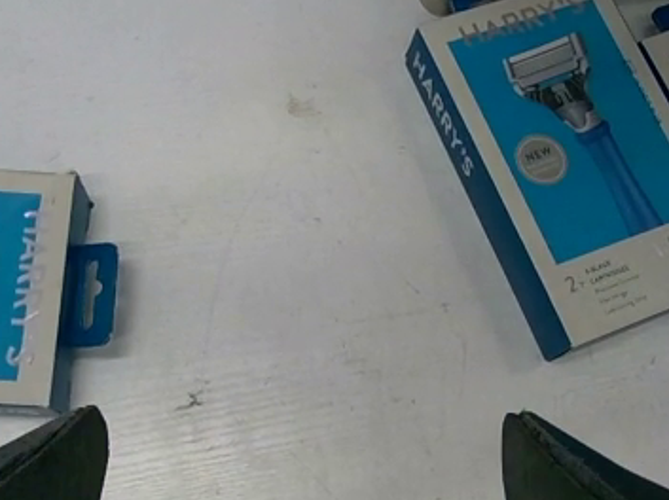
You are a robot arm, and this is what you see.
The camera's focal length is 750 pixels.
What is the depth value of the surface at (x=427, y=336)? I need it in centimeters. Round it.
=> 38 cm
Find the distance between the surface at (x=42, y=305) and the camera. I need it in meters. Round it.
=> 0.33 m
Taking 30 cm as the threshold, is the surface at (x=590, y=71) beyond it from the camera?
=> yes
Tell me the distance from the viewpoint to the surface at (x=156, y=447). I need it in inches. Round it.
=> 14 in
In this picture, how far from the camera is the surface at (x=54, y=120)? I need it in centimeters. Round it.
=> 40 cm
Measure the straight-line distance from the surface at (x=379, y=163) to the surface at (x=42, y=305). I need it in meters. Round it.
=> 0.19 m
